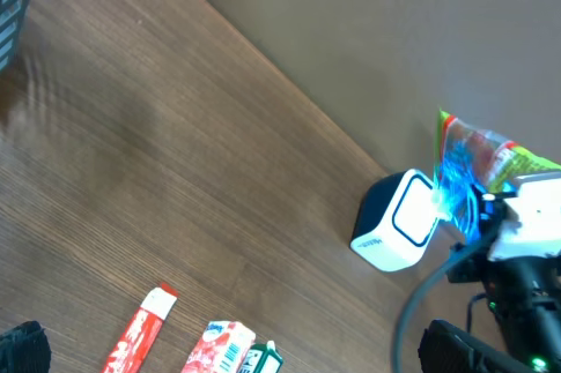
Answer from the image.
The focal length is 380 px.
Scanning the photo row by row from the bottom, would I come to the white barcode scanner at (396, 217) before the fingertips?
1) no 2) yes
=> 1
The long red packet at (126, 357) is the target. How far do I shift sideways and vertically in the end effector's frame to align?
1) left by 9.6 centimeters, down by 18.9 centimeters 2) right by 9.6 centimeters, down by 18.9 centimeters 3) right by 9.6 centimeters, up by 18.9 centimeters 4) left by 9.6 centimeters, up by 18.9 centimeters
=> 1
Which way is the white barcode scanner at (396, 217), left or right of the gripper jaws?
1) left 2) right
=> 2
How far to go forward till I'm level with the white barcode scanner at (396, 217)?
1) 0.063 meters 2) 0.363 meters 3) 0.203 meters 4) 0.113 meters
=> 2
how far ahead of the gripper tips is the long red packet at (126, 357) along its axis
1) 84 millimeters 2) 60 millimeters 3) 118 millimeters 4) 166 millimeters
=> 4
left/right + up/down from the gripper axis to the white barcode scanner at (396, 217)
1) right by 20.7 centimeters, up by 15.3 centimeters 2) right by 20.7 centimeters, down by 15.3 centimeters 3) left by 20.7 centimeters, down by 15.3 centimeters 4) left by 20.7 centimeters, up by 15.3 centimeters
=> 2
